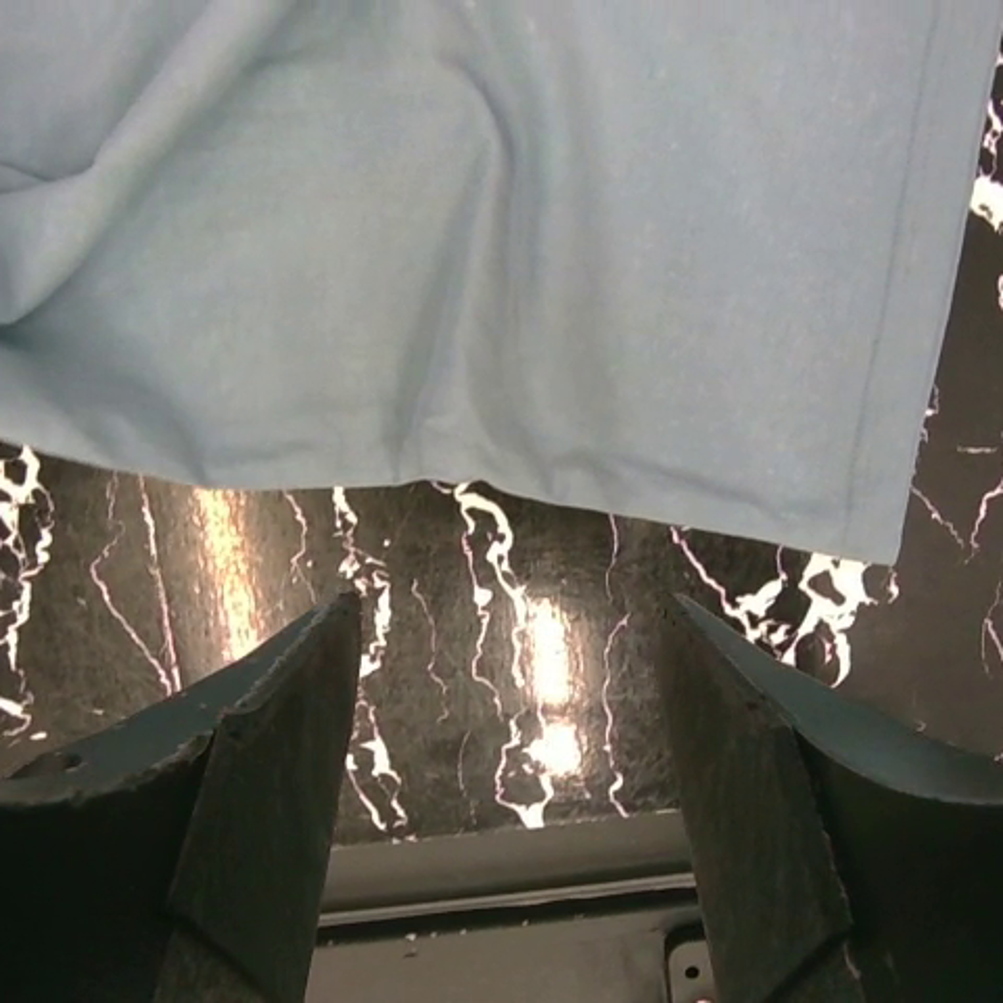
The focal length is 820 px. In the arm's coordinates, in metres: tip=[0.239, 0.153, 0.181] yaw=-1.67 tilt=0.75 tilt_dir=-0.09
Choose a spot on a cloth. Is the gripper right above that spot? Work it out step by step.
Cloth: at (615, 255)
Going straight down, the gripper lands at: (515, 505)
Offset right in the image: about 0.038 m
Offset up in the image: about 0.094 m
Image right, in the arm's axes = (cos(yaw), sin(yaw)) = (cos(-1.67), sin(-1.67)) = (-0.099, -0.995)
Image up, in the arm's axes = (-sin(yaw), cos(yaw)) = (0.995, -0.099)
Move = offset right * image right + offset up * image up = 0.038 * (-0.099, -0.995) + 0.094 * (0.995, -0.099) = (0.090, -0.047) m
Goal = tip + move = (0.239, 0.153) + (0.090, -0.047) = (0.329, 0.106) m
Length of the move = sqrt(0.090^2 + (-0.047)^2) = 0.102 m
Lined up (within 0.02 m)? 0.102 >= 0.02, so no
